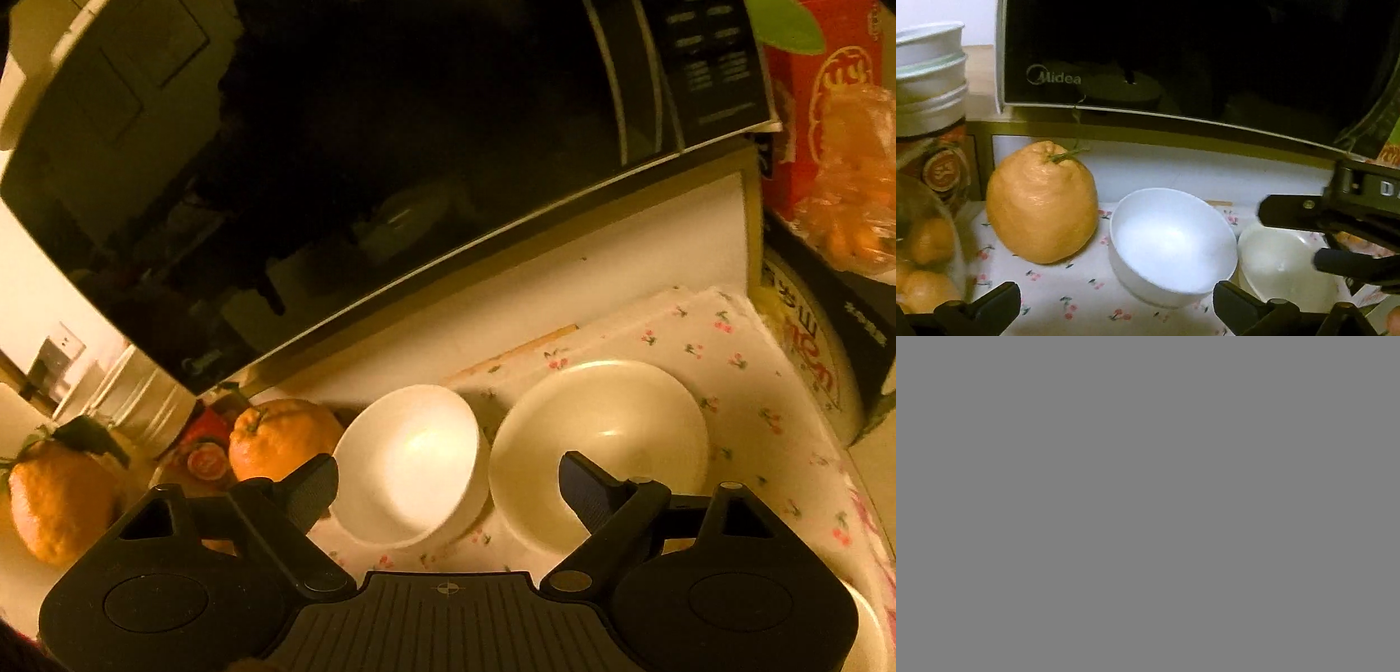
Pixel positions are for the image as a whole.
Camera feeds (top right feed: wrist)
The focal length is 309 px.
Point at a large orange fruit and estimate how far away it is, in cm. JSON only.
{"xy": [1043, 204], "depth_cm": 21.2}
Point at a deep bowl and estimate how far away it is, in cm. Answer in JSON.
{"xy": [1172, 246], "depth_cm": 28.4}
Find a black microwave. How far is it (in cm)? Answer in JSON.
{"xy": [1201, 23], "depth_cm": 18.0}
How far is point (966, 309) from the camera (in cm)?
9.1
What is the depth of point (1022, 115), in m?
0.280
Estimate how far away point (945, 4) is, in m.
0.383
